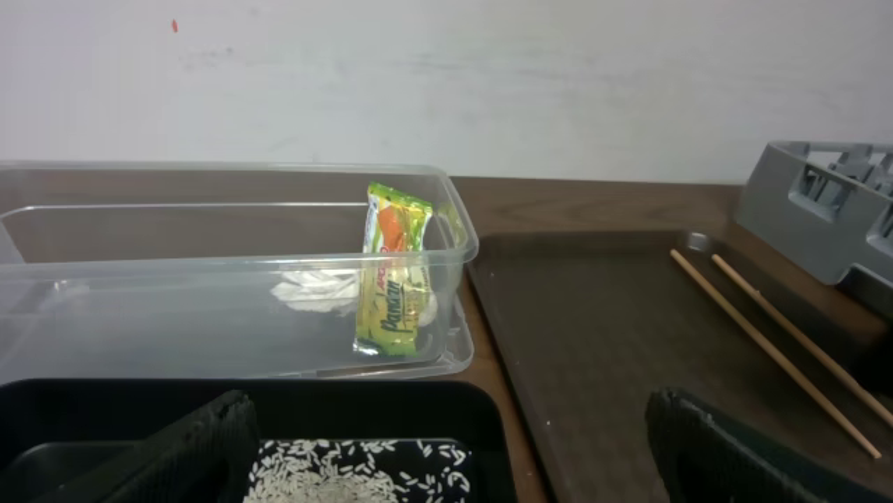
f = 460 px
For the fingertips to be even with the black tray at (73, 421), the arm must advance 11 cm.
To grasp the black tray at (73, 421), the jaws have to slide left.
